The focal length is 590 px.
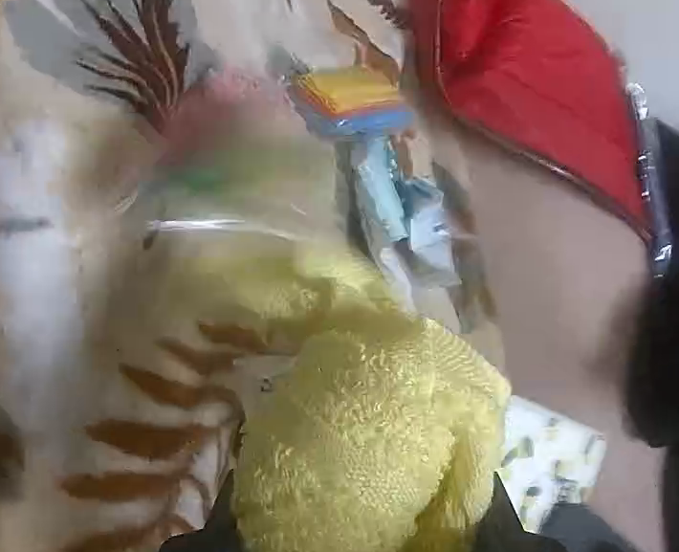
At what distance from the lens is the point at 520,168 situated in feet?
1.755

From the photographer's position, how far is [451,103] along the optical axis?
0.491 m

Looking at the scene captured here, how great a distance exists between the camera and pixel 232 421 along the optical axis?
0.211 metres

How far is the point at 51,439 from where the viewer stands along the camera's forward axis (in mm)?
145

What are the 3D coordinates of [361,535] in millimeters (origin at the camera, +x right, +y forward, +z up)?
(3, 86, -40)

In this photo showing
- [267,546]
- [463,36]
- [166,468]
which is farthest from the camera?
[463,36]

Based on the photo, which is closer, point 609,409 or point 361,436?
point 361,436

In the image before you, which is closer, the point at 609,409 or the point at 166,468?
the point at 166,468

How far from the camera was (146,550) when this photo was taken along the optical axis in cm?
16.0

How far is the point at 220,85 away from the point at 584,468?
0.731 ft

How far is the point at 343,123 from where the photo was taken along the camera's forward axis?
0.329 metres

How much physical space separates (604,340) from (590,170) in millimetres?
165

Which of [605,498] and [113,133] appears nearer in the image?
[113,133]

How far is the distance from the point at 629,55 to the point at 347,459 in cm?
83.9

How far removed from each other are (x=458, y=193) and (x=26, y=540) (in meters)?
0.465

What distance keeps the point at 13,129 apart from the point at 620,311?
545 millimetres

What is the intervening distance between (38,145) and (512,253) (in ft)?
1.522

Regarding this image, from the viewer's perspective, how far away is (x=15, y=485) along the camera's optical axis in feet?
0.424

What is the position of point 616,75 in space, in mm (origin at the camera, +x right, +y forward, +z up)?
(287, 549, 220)

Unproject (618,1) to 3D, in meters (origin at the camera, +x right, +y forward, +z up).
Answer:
(0.399, 0.729, 0.415)

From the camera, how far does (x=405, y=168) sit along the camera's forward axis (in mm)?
477

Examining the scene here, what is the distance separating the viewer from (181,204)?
22.0cm

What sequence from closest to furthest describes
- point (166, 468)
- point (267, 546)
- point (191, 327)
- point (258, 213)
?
point (267, 546)
point (166, 468)
point (191, 327)
point (258, 213)
